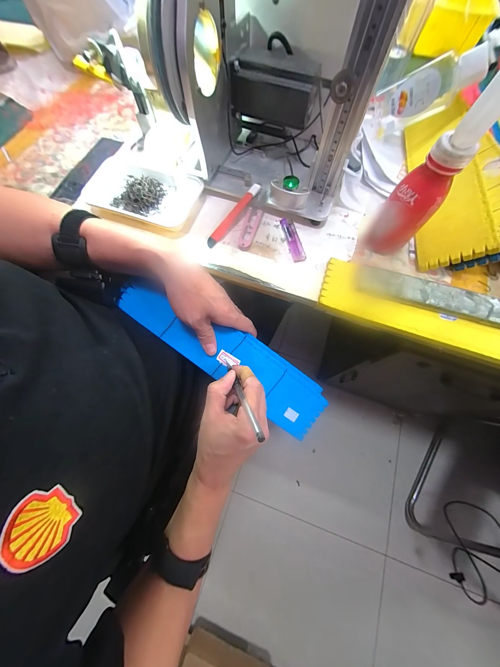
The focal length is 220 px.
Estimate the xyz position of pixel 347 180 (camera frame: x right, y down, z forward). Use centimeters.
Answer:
(15.3, -24.1, 34.3)

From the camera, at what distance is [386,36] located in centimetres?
19.8

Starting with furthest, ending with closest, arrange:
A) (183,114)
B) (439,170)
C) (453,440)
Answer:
(453,440) → (183,114) → (439,170)

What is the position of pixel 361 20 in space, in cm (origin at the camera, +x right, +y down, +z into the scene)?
(9.9, -28.0, 19.6)

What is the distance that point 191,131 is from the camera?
14.44 inches

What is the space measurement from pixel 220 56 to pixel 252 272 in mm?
252

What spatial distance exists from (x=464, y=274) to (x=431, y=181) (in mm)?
160

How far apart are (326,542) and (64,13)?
1458 mm

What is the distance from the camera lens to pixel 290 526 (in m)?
0.736

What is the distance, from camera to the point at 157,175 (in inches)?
14.08

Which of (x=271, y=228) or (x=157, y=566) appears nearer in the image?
(x=157, y=566)

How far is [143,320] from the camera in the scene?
12.47 inches

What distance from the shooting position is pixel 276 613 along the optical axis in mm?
624

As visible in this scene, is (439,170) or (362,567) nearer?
(439,170)

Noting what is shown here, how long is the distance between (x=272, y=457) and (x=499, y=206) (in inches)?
34.71

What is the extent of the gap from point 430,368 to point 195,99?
582mm

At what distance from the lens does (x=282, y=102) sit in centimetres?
30.0

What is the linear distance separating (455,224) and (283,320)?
77.9 cm

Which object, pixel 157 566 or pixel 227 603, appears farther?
pixel 227 603

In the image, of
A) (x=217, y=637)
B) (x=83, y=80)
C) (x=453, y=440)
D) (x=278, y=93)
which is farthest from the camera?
(x=453, y=440)

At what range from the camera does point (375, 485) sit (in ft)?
2.535

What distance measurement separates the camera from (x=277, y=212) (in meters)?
0.344

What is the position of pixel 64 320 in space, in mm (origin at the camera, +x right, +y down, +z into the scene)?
(-187, -13, 220)
